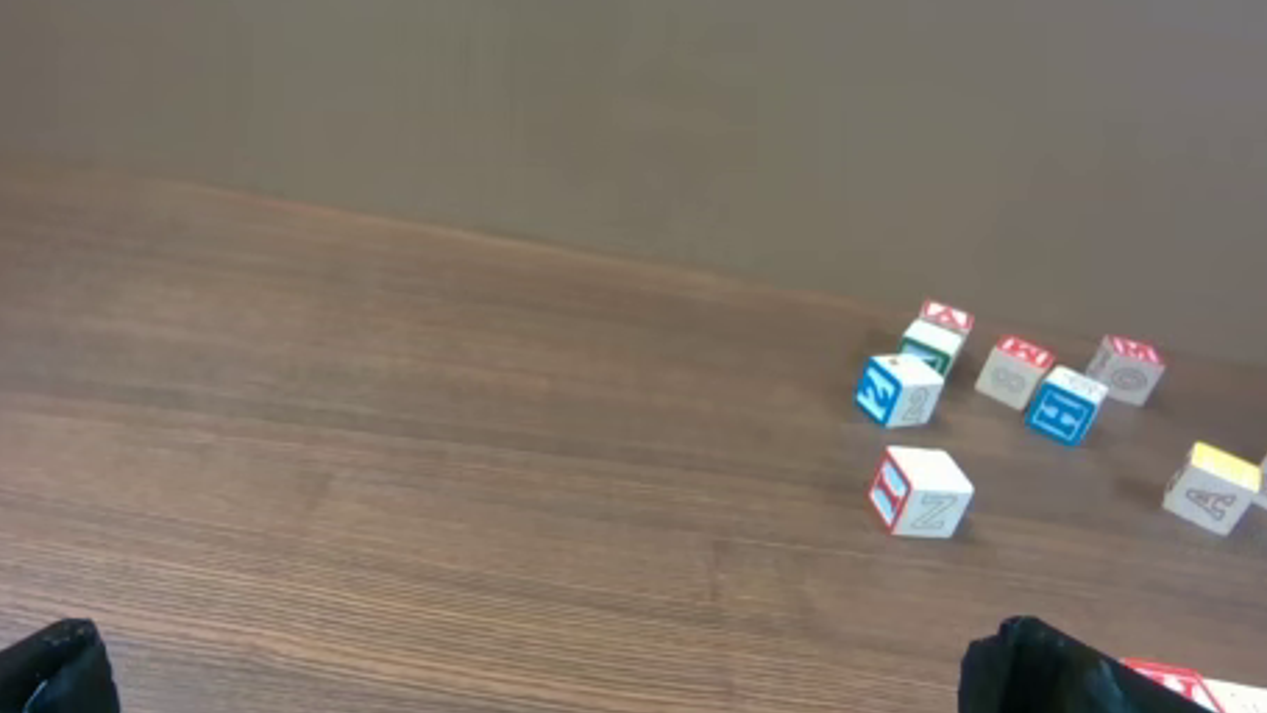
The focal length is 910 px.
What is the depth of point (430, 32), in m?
0.56
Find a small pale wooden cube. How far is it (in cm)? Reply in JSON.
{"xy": [1209, 494], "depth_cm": 45.1}
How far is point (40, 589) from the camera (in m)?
0.31
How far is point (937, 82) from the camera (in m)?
0.56
